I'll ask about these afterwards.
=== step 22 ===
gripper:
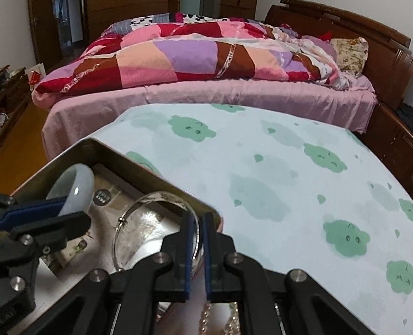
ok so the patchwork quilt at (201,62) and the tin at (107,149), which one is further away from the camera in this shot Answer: the patchwork quilt
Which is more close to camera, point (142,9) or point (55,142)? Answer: point (55,142)
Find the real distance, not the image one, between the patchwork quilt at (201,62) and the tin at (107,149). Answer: 68.6 cm
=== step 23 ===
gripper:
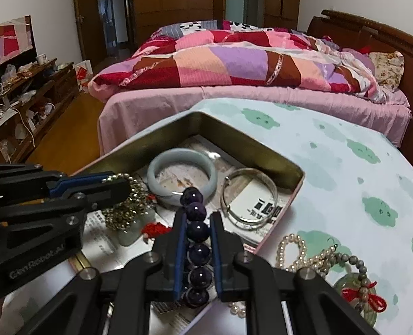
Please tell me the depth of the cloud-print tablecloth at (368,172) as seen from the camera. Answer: 23.8 cm
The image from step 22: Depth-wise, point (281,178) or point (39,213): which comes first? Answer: point (39,213)
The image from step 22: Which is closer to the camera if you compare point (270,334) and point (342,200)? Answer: point (270,334)
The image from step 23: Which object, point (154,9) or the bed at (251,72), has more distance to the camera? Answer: point (154,9)
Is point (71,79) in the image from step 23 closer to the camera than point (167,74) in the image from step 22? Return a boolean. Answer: false
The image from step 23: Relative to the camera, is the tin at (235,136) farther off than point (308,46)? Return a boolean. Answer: false
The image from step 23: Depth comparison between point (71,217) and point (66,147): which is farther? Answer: point (66,147)
